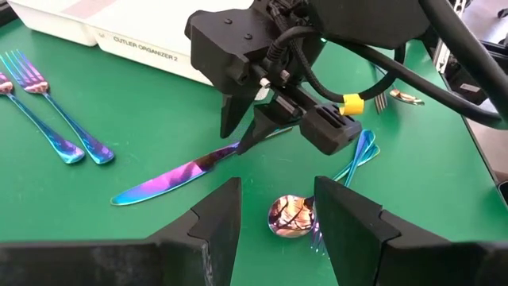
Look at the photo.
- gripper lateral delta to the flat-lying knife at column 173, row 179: 10.0cm left
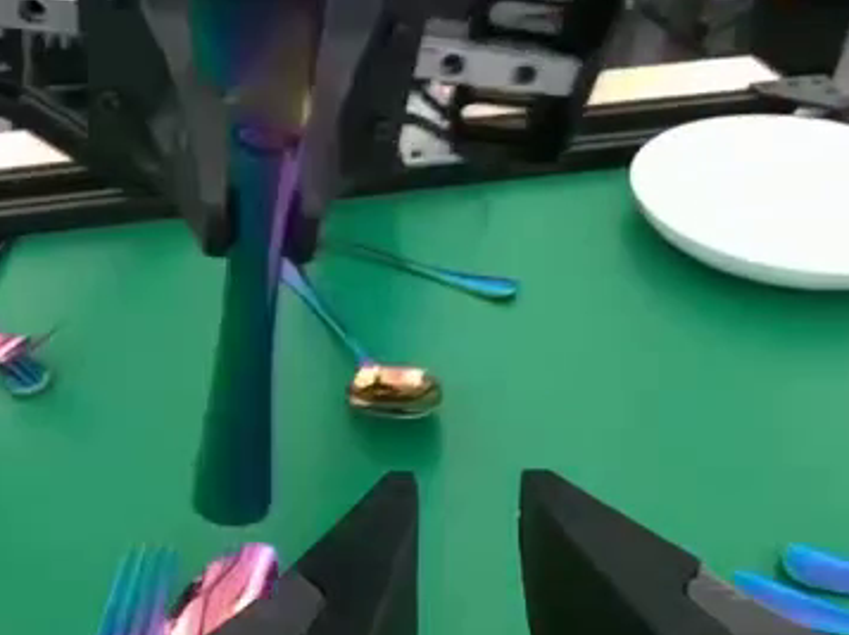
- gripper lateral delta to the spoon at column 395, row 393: 1.2cm left
